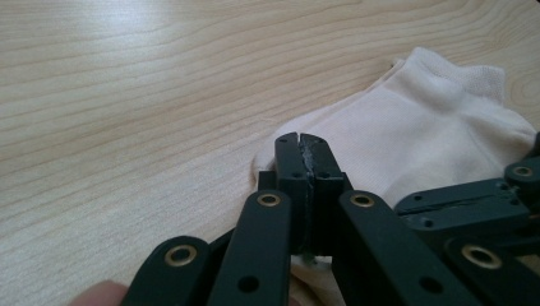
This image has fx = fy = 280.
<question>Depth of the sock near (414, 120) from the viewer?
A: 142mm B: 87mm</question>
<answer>A: 142mm</answer>
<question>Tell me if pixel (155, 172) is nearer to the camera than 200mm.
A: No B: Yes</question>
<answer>B: Yes</answer>
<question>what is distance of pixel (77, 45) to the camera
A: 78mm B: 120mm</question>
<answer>B: 120mm</answer>
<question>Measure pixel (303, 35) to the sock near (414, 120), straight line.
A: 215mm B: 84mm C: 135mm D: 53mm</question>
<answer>B: 84mm</answer>
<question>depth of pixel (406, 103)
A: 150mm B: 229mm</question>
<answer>A: 150mm</answer>
